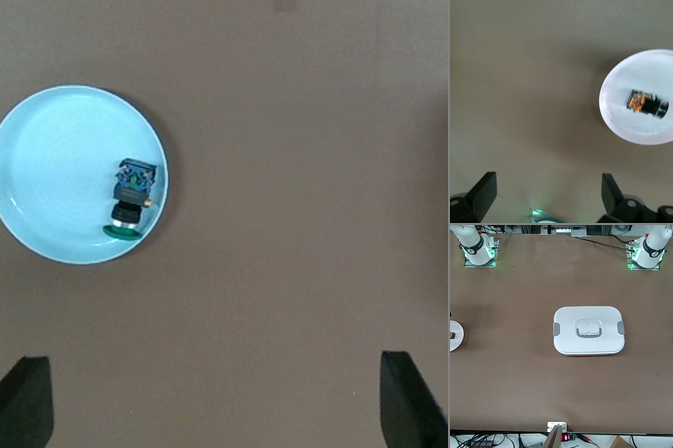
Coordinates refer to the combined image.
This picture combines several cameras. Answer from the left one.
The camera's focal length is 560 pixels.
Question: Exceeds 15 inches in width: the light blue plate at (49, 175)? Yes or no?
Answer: No

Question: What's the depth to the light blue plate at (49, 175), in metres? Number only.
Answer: 0.578

